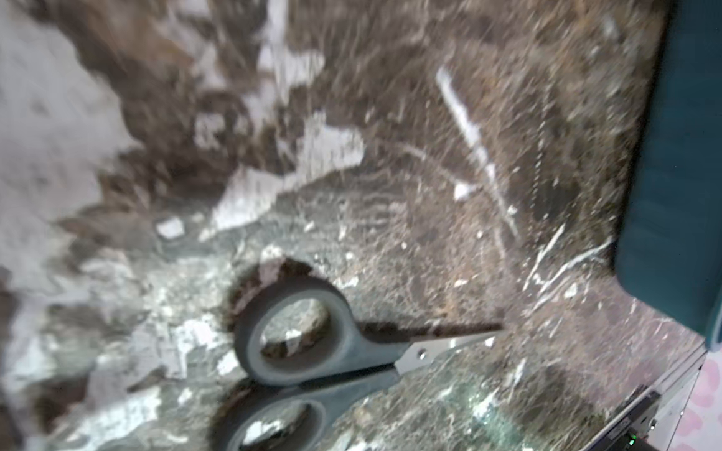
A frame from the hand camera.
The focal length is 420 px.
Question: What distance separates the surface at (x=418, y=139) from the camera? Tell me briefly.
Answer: Approximately 14 cm.

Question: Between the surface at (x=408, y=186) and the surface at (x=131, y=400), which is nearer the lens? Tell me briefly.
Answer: The surface at (x=131, y=400), I think.

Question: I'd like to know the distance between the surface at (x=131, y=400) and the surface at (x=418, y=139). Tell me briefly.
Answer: 10 cm or so.

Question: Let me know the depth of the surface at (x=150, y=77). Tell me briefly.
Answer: Roughly 9 cm.

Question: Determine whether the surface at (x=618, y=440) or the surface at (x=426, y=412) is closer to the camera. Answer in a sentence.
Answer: It looks like the surface at (x=426, y=412) is nearer.

